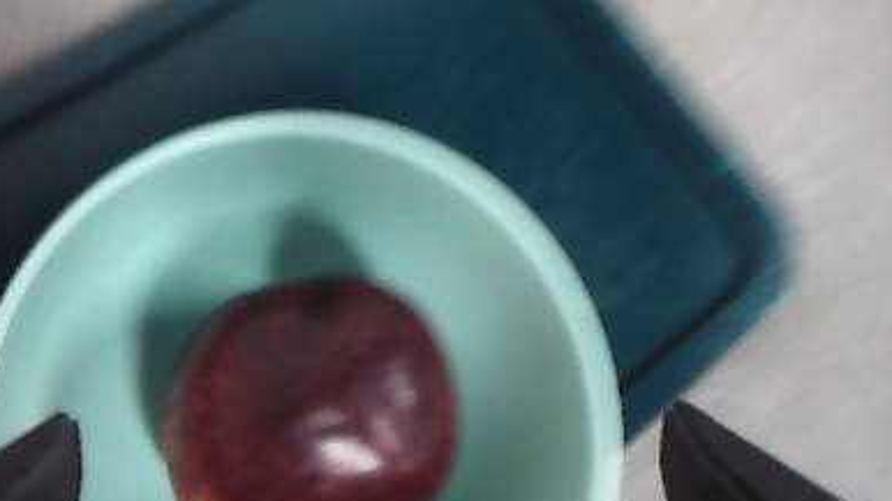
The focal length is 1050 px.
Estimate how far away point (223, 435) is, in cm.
21.0
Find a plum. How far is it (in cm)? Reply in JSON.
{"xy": [308, 423], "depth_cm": 20.7}
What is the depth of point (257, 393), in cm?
21.0
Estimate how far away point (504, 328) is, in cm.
23.4
